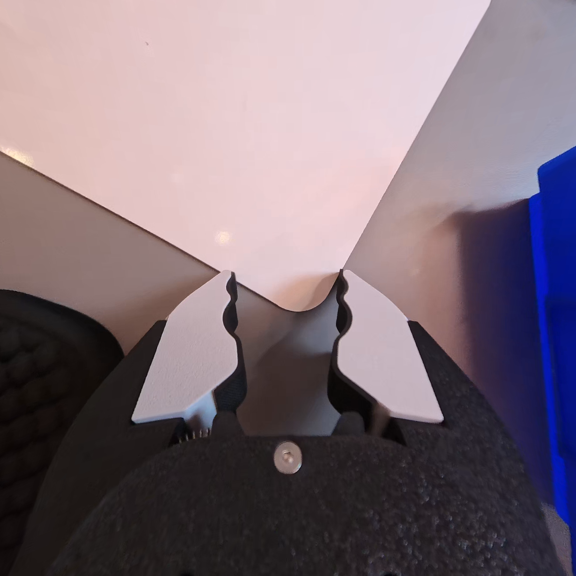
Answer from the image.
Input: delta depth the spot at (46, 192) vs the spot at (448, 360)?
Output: roughly 7.6 cm
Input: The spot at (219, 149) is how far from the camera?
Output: roughly 14.7 cm
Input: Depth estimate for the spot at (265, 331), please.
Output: roughly 14.8 cm
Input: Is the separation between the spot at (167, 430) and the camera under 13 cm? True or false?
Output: true
